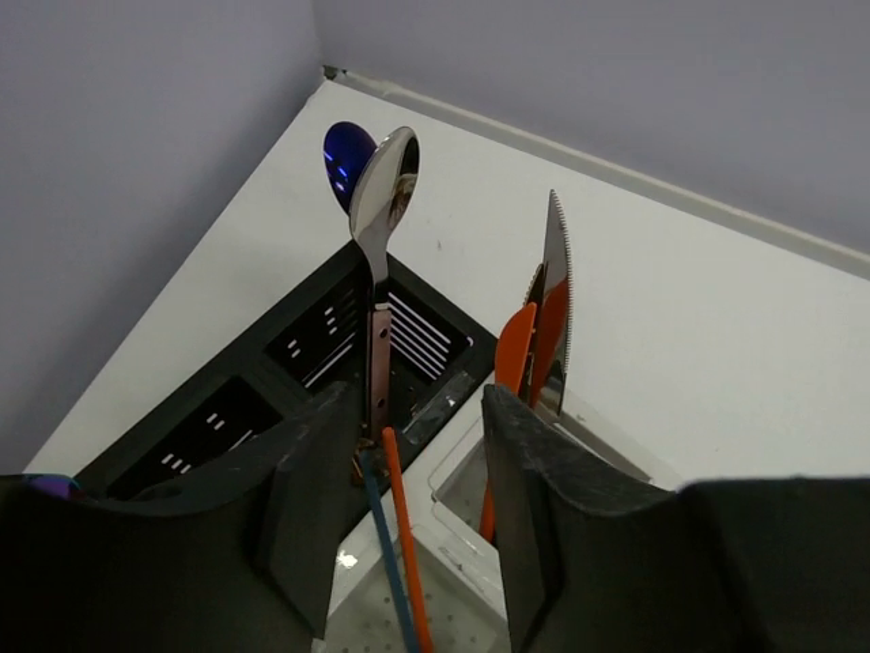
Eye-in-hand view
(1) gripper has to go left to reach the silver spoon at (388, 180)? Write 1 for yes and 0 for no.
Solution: 1
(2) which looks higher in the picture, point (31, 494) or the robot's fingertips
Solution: The robot's fingertips.
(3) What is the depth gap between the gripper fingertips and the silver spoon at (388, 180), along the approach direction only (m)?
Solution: 0.138 m.
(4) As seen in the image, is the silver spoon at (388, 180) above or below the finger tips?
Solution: Above.
